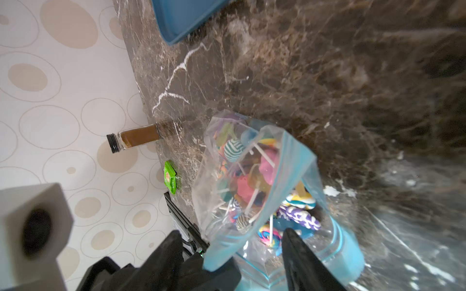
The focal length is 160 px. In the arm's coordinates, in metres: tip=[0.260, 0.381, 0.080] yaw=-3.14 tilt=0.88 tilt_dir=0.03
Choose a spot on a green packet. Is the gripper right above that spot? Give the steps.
Green packet: pixel (169, 172)
Going straight down, the gripper lands at: (286, 194)
Offset right in the picture ~ -0.310 m
Offset up in the picture ~ -0.162 m, after correcting for the viewing angle (in raw pixels, the point is above the landing spot)
Picture right, in the arm's axes = (cos(yaw), sin(yaw)) = (cos(-3.14), sin(-3.14)) = (-1.000, -0.002)
Picture up, in the arm's axes = (-sin(yaw), cos(yaw)) = (0.002, -1.000)
Move = offset right * picture right + offset up * picture up = -0.310 * (-1.000, -0.002) + (-0.162) * (0.002, -1.000) = (0.310, 0.163) m
New position = tip + move = (0.260, 0.381) + (0.310, 0.163) = (0.570, 0.544) m
Distance to move = sqrt(0.310**2 + 0.163**2) = 0.350 m
Lined up (within 0.02 m)? 0.350 >= 0.02, so no
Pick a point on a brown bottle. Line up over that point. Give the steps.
Brown bottle: pixel (128, 138)
Going straight down, the gripper lands at: (286, 194)
Offset right in the picture ~ -0.369 m
Offset up in the picture ~ -0.079 m, after correcting for the viewing angle (in raw pixels, the point is above the landing spot)
Picture right, in the arm's axes = (cos(yaw), sin(yaw)) = (cos(-3.14), sin(-3.14)) = (-1.000, -0.002)
Picture up, in the arm's axes = (-sin(yaw), cos(yaw)) = (0.002, -1.000)
Move = offset right * picture right + offset up * picture up = -0.369 * (-1.000, -0.002) + (-0.079) * (0.002, -1.000) = (0.369, 0.080) m
New position = tip + move = (0.260, 0.381) + (0.369, 0.080) = (0.629, 0.461) m
Distance to move = sqrt(0.369**2 + 0.080**2) = 0.378 m
Lined up already (within 0.02 m)? 0.378 >= 0.02, so no
